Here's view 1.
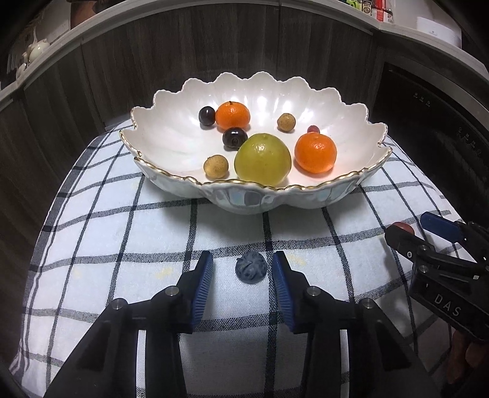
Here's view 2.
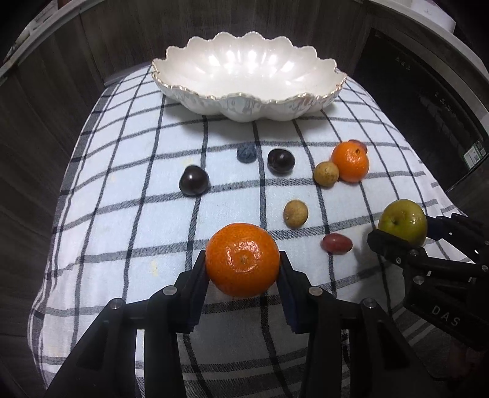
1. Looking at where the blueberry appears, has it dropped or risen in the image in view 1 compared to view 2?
Dropped.
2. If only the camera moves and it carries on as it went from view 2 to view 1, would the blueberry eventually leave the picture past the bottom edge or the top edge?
The bottom edge.
